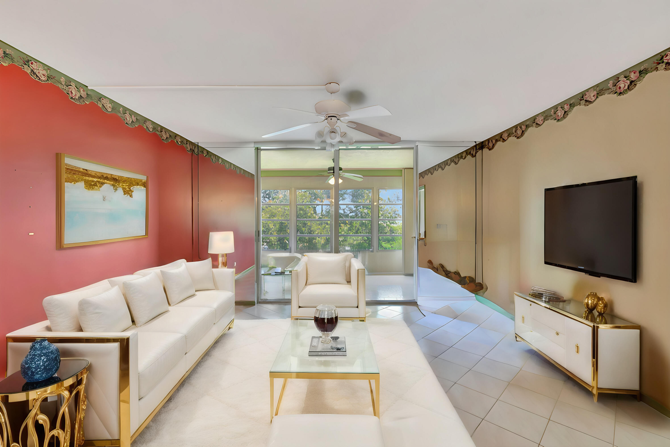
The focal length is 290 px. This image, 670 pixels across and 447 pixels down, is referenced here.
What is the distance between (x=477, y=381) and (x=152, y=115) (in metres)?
4.12

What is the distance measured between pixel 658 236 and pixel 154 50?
3.69 m

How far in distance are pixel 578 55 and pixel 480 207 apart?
8.41ft

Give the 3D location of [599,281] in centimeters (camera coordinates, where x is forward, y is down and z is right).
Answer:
(247, 49, 225)

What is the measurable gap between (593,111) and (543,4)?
150 centimetres

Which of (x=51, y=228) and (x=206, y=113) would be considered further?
(x=206, y=113)

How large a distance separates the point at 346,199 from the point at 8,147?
348 centimetres

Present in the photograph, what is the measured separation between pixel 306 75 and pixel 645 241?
2.80 metres

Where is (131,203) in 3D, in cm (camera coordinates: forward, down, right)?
(342, -24, -241)

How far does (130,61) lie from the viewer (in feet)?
6.95

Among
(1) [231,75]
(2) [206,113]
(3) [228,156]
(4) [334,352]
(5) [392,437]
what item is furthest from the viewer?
(3) [228,156]

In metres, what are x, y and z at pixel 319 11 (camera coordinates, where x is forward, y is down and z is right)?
(1.61, -1.18, -0.09)

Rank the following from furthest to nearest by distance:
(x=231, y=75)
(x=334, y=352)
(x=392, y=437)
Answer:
(x=231, y=75) > (x=334, y=352) > (x=392, y=437)

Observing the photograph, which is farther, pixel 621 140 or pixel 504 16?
pixel 621 140

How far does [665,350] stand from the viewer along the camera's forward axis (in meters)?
1.94

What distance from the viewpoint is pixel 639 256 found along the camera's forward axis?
2123 millimetres

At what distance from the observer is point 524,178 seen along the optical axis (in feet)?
11.4

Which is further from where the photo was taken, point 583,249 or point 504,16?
point 583,249

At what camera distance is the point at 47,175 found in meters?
2.37

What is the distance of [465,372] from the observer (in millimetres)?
2412

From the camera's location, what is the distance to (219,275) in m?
3.28

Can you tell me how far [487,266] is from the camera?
167 inches

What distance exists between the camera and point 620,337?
6.66ft
